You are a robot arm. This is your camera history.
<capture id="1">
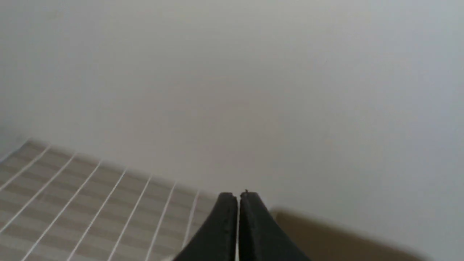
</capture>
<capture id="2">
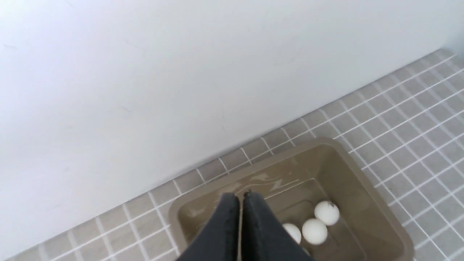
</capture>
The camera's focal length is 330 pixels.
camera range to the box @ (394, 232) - 46.5 cm
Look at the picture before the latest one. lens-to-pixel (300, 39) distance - 42.5 cm
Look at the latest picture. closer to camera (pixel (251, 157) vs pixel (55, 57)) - pixel (55, 57)
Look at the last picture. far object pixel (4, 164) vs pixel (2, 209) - pixel (2, 209)
